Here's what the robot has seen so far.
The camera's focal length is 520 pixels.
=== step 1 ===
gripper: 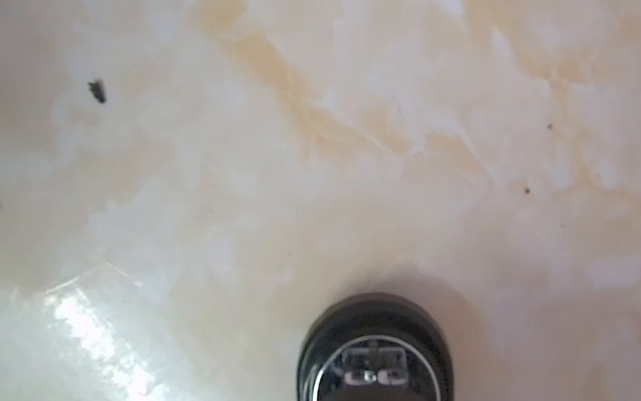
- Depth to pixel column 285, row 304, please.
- About 13.3 cm.
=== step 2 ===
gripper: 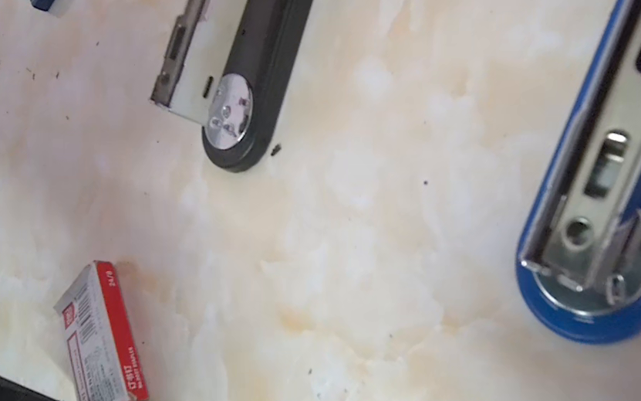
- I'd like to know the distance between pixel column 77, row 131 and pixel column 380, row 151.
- Estimated: 21.2 cm.
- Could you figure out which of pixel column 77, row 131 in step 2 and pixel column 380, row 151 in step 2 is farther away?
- The more distant is pixel column 77, row 131 in step 2.
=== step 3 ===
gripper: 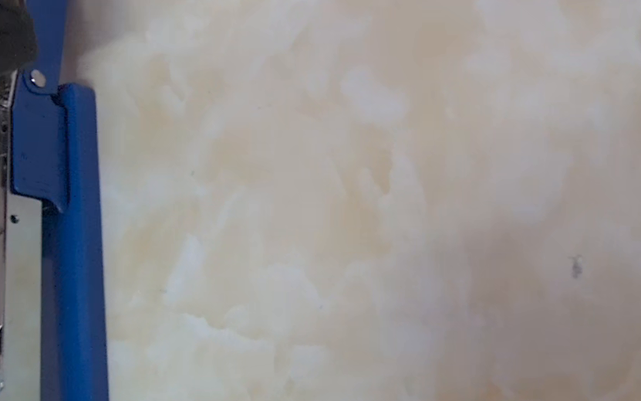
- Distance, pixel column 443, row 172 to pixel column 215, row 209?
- It comes to 8.2 cm.
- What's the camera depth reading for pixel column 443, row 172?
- 15.9 cm, roughly.
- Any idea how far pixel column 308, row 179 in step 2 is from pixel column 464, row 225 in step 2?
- Looks like 6.5 cm.
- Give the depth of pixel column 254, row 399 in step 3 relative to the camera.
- The camera is 17.0 cm from pixel column 254, row 399 in step 3.
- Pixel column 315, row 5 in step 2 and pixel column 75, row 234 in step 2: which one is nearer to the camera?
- Pixel column 315, row 5 in step 2 is closer to the camera.
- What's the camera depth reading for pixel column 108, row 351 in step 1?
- 13.9 cm, roughly.
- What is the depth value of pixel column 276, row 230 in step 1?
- Estimated at 13.3 cm.
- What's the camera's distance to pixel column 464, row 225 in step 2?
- That's 15.0 cm.
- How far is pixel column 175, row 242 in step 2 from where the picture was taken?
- Pixel column 175, row 242 in step 2 sits about 24.1 cm away.
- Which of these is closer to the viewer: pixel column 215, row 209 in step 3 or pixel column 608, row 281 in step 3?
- Looks like pixel column 608, row 281 in step 3.
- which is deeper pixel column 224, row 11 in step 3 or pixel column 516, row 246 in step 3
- I think pixel column 224, row 11 in step 3.
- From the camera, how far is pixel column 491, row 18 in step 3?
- Estimated at 16.2 cm.
